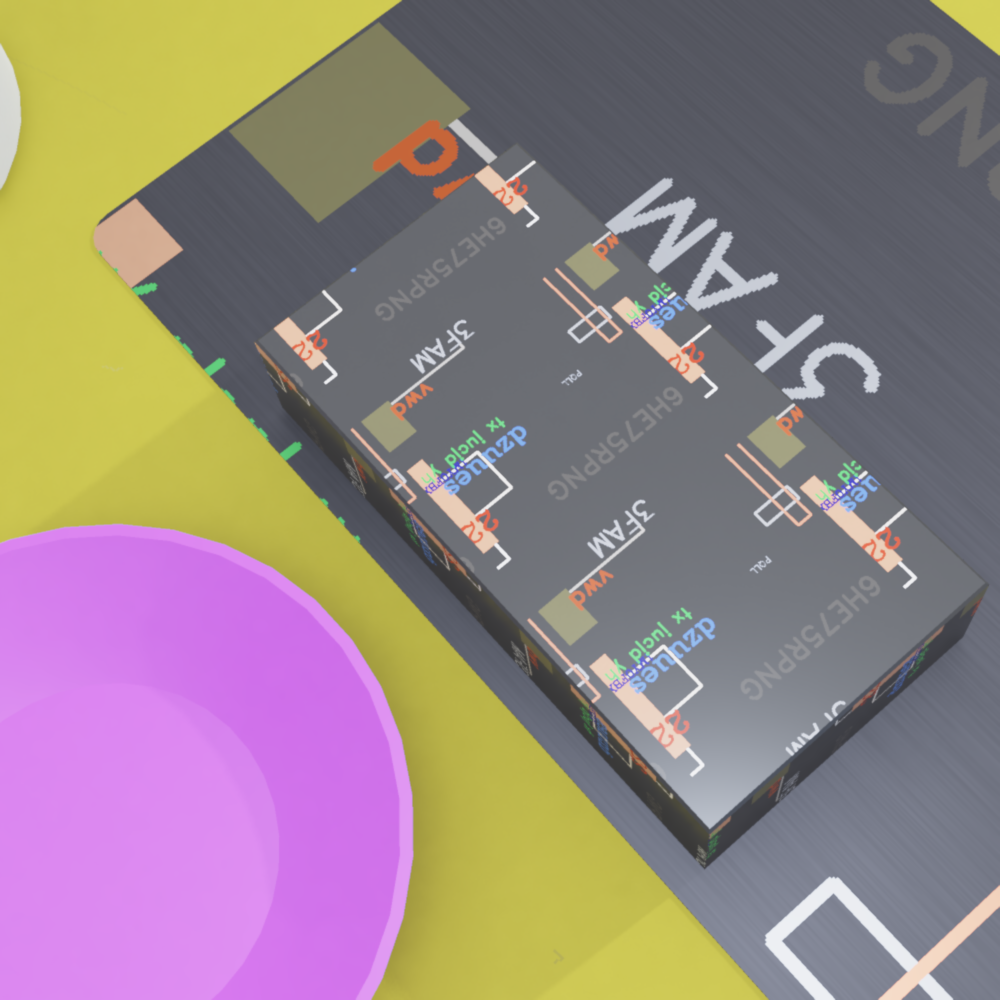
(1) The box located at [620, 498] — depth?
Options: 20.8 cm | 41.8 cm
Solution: 41.8 cm
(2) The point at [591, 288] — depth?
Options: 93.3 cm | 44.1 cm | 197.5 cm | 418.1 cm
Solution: 44.1 cm
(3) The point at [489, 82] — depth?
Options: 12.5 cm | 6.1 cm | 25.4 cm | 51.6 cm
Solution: 51.6 cm
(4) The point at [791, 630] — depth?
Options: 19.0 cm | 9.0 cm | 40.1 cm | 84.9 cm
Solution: 40.1 cm
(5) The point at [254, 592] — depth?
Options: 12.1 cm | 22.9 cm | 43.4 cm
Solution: 43.4 cm
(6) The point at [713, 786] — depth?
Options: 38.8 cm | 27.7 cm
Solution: 38.8 cm
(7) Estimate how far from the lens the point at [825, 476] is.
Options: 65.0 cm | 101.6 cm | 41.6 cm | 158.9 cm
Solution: 41.6 cm
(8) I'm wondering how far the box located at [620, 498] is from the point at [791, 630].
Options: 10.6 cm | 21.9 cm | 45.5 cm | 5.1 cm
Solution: 5.1 cm
